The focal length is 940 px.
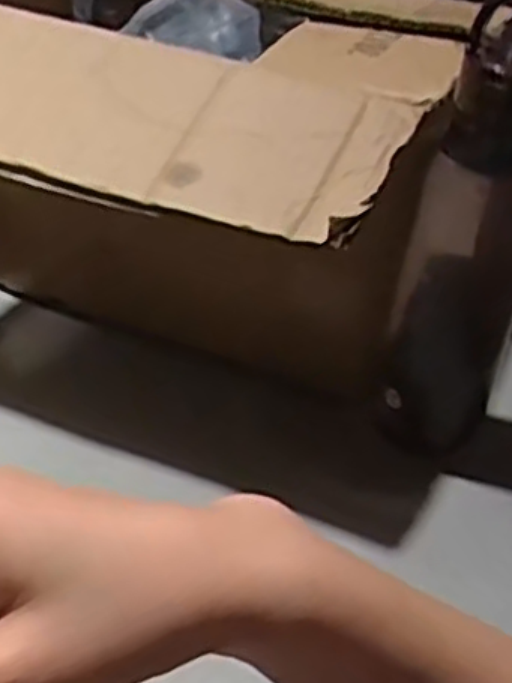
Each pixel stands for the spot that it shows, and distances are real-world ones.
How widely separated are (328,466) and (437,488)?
0.209 ft

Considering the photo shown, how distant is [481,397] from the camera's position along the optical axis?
555mm

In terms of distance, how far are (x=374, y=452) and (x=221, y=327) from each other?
135 millimetres

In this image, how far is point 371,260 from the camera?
53.9 cm

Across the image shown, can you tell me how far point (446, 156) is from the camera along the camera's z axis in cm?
49.5

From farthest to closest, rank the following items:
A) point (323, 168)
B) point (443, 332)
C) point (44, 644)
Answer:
point (443, 332), point (323, 168), point (44, 644)

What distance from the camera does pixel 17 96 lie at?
1.690 ft

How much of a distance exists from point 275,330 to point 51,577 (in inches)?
14.61

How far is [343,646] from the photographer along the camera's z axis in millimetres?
278

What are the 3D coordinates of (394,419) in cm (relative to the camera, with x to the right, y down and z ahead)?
(8.1, 4.6, 55.0)

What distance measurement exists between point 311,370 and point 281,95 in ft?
0.55

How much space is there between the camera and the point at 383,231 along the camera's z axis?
0.53m

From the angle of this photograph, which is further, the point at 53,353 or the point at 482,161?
the point at 53,353

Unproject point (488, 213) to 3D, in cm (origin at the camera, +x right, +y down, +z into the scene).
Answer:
(12.3, -6.7, 50.6)

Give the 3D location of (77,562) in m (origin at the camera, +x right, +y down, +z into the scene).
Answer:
(-0.046, 0.057, 0.239)

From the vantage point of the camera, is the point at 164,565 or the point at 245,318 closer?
the point at 164,565

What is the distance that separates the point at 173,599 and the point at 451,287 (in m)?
0.32

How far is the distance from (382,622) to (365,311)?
288mm

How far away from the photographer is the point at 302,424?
22.09 inches

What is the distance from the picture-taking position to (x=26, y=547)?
0.24 metres

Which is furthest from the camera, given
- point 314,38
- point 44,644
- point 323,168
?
point 314,38

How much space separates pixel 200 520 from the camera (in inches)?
10.70
